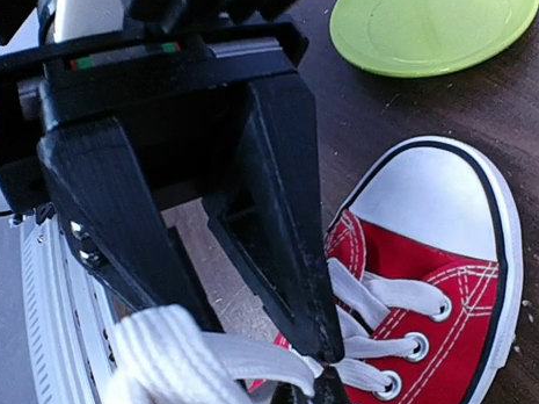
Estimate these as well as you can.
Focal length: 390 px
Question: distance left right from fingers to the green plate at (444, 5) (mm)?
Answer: 95 millimetres right

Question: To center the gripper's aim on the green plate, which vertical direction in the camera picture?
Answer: up

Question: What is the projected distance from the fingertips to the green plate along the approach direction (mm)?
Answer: 211 millimetres

